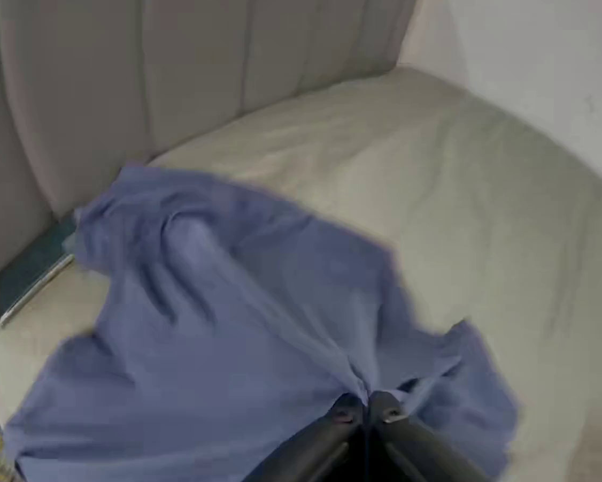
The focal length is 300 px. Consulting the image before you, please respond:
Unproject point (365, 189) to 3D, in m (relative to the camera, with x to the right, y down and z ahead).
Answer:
(0.086, -0.071, 0.403)

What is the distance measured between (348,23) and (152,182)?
0.524 m

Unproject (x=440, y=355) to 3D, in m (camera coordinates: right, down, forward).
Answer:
(0.126, 0.106, 0.245)

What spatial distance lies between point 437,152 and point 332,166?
0.700 feet

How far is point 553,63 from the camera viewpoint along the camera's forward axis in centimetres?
55.4

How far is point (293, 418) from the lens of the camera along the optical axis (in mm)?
214

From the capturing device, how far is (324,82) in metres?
0.637

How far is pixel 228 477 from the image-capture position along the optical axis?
0.182 m

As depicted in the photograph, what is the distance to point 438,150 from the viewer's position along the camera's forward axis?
0.503 m

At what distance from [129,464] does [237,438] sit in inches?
3.74

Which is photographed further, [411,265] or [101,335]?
[411,265]

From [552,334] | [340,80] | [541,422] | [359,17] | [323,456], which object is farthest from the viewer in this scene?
[340,80]

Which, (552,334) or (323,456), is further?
(552,334)

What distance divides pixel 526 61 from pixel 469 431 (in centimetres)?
94.0

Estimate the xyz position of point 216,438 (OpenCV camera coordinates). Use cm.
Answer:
(-7.3, 14.9, 20.1)

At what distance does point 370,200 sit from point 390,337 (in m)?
0.192

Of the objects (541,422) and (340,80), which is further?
(340,80)

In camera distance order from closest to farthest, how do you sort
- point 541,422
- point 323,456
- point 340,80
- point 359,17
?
1. point 323,456
2. point 541,422
3. point 359,17
4. point 340,80

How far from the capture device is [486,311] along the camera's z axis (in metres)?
0.288

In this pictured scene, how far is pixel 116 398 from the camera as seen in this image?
0.207 meters

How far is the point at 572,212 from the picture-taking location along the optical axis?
452 millimetres

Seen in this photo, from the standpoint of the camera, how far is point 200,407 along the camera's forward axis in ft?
0.707

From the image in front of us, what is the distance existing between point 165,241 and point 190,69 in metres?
0.251
